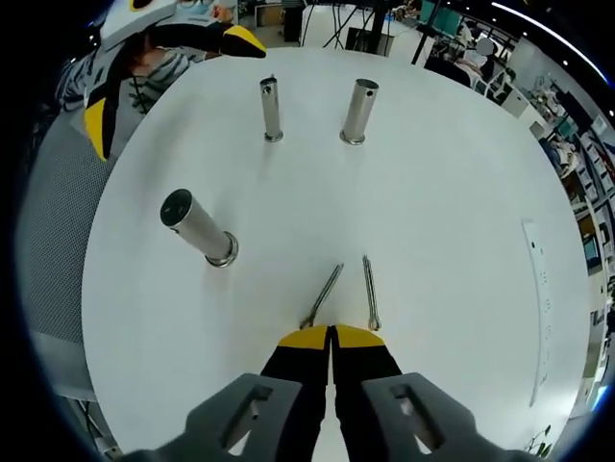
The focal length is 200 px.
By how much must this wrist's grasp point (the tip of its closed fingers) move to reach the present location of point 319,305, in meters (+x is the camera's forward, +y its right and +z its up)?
(0.003, -0.004, 0.016)

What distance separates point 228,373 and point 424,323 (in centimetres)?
14.5

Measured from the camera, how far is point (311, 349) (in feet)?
0.262

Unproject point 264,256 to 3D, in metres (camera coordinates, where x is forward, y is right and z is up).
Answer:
(0.138, -0.038, -0.015)

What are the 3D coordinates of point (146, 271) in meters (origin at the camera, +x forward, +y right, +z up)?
(0.122, -0.145, -0.031)

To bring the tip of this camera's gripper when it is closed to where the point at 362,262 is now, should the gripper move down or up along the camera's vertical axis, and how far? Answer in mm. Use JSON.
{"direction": "up", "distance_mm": 43}

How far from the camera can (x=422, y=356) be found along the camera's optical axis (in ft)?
0.388

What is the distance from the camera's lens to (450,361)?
0.116 m

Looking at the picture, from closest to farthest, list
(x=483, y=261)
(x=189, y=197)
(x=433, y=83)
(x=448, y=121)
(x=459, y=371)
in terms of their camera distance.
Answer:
(x=189, y=197) < (x=459, y=371) < (x=483, y=261) < (x=448, y=121) < (x=433, y=83)

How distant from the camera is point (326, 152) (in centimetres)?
17.7

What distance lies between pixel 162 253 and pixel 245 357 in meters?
0.105

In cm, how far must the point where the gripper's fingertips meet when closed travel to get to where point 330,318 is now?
0.8

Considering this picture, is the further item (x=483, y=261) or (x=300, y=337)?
(x=483, y=261)

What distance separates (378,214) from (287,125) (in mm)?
130

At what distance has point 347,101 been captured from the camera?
0.711 ft

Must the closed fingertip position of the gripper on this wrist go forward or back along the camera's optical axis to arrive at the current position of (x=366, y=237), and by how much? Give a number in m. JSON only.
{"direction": "forward", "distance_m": 0.024}

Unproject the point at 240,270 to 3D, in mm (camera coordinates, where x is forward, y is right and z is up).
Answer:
(132, -55, -25)

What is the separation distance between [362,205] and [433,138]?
157 millimetres

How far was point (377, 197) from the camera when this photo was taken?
16.3cm

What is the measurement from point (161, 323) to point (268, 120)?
190mm

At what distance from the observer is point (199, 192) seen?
0.499 ft

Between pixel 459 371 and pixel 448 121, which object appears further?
pixel 448 121

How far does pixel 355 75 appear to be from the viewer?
0.256 metres

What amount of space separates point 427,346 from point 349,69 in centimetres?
39.8

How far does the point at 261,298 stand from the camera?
127 millimetres

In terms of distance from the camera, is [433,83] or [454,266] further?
[433,83]

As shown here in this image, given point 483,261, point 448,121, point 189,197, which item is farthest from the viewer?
point 448,121
